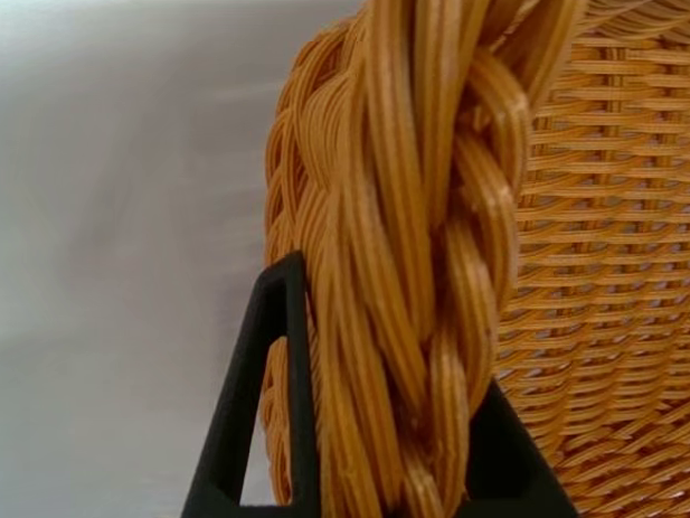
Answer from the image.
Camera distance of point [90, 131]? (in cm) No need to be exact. The depth is 15 centimeters.
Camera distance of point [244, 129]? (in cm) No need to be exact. The depth is 17 centimeters.
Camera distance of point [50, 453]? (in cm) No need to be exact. The depth is 16 centimeters.
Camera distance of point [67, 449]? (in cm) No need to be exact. The depth is 16 centimeters.
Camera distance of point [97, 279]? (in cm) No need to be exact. The depth is 15 centimeters.
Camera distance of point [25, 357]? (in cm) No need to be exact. The depth is 15 centimeters.
